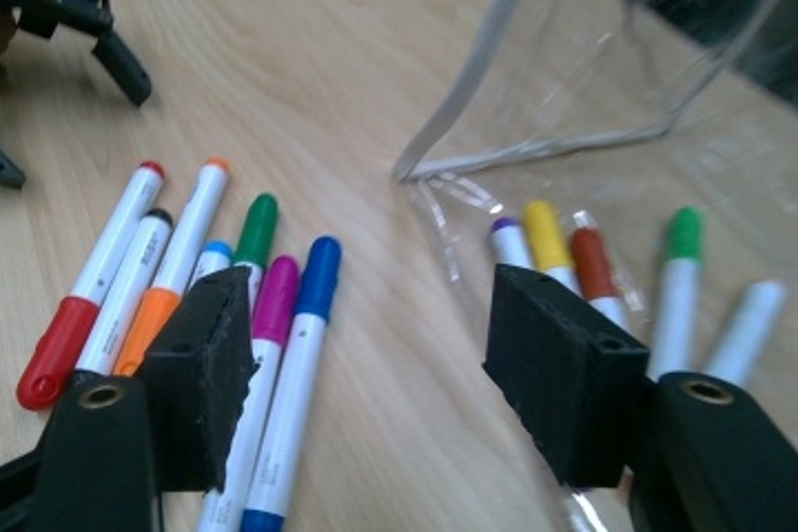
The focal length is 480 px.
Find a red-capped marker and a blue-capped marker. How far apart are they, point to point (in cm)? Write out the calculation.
Red-capped marker: at (47, 371), depth ≈ 18.9 cm
Blue-capped marker: at (275, 466), depth ≈ 17.8 cm
Gap across the image ≈ 9.7 cm
Depth gap = 18.9 − 17.8 = 1.1 cm
Distance = √(gap across the image² + depth gap²) = √(9.7² + 1.1²) = 9.8 cm
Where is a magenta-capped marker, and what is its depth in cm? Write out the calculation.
Pixel: (282, 278)
Edge pixels: (260, 295), (294, 303)
Apparent size = √((294 − 260)² + (303 − 295)²) = 35 px
Physical size ≈ 1.6 cm
Distance from the camera = focal length × physical size ÷ apparent size = 480 × 1.6 ÷ 35 = 21.9 cm
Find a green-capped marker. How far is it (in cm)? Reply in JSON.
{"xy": [253, 249], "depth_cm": 23.0}
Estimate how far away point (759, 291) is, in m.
0.248
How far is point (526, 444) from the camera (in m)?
0.205
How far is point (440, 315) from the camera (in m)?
0.237
